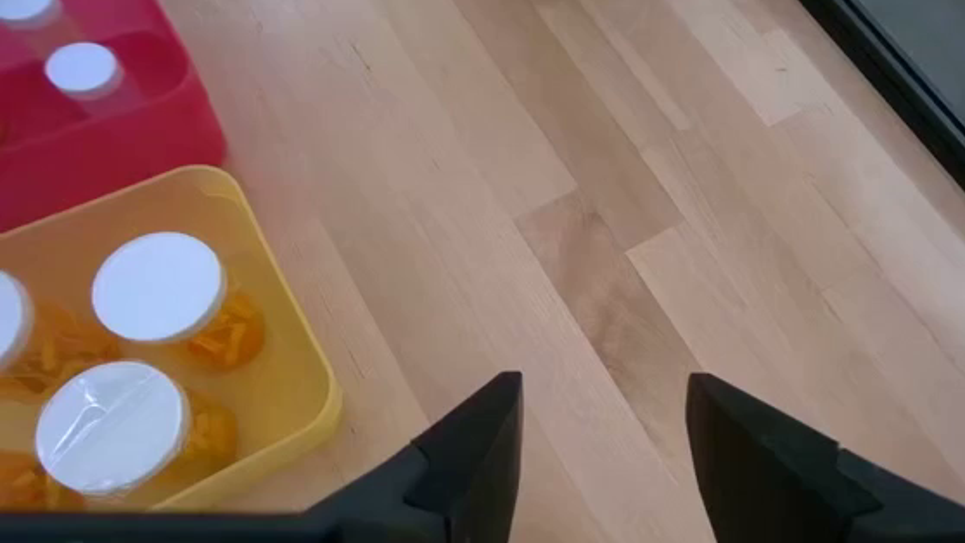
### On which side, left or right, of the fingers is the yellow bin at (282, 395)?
left

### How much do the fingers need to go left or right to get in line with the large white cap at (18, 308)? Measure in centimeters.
20.4 centimeters to the left

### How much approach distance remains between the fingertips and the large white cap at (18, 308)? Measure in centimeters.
around 9.0 centimeters

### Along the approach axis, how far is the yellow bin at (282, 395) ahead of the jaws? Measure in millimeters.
around 139 millimeters

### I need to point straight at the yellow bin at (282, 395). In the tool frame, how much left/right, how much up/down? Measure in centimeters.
14.0 centimeters to the left, 8.1 centimeters down

